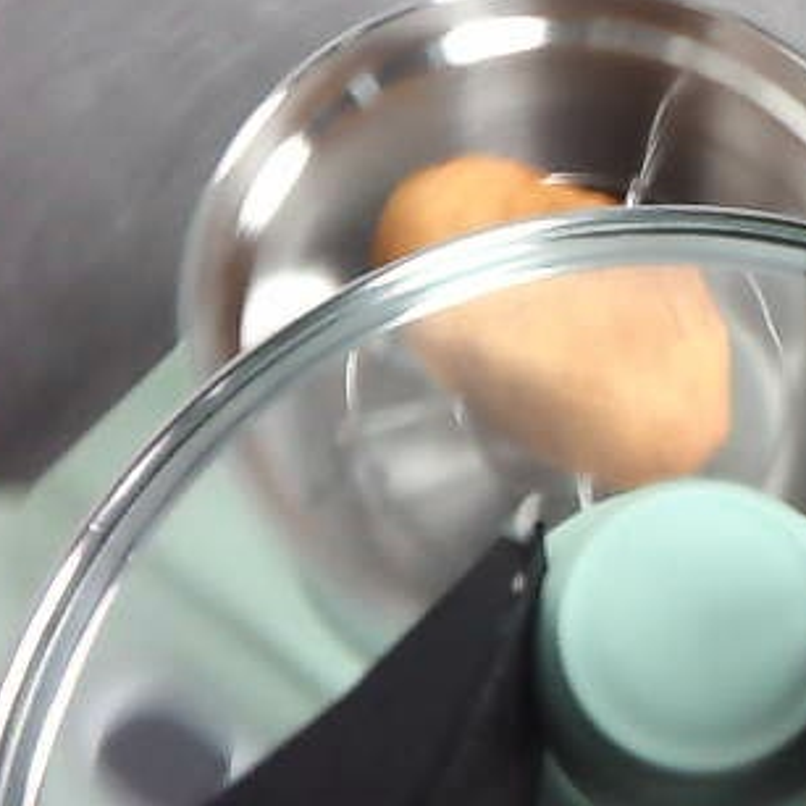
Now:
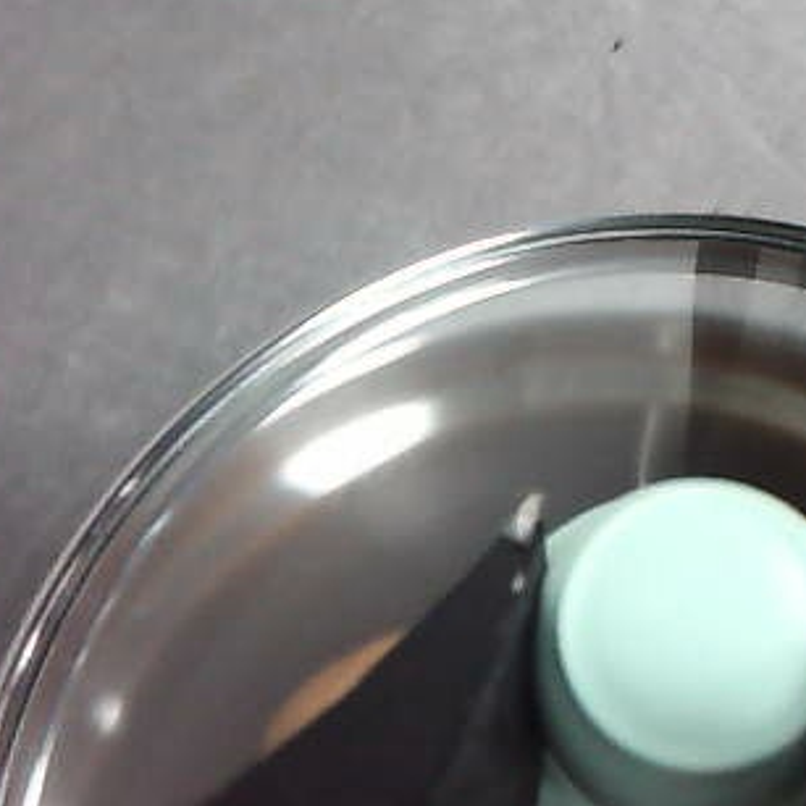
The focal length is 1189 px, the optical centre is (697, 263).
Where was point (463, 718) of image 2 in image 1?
on the gripper
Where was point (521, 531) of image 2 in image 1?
on the gripper
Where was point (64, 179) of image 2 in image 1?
out of view
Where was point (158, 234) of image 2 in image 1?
out of view
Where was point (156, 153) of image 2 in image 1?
out of view
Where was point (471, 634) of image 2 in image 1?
on the gripper
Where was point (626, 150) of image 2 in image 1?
out of view
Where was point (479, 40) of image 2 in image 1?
out of view
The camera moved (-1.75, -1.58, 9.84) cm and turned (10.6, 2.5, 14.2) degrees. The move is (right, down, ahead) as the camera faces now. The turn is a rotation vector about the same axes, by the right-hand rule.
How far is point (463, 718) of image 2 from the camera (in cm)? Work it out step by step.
Same point in image 1: it moves with the camera, so can't triangulate
Depth by eye ≈ 8.6 cm
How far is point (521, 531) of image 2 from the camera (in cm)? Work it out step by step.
Same point in image 1: it moves with the camera, so can't triangulate
Depth by eye ≈ 11.5 cm
